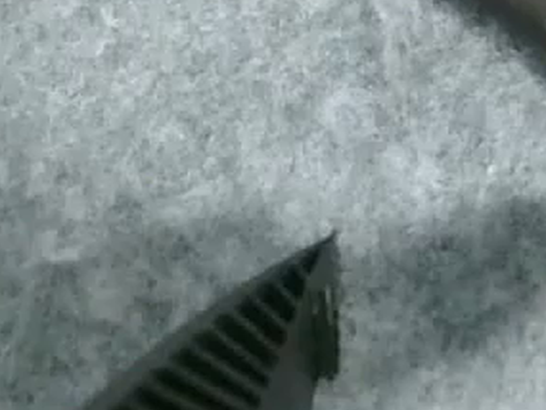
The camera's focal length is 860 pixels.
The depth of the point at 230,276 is 13.5 centimetres.
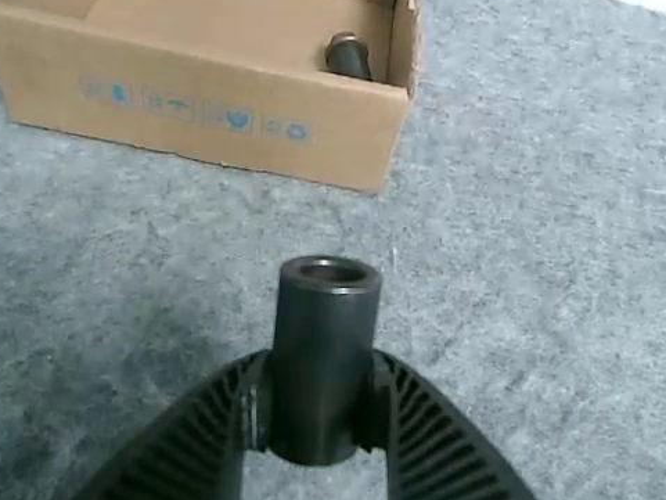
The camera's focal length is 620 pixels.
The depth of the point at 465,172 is 27.4 centimetres.
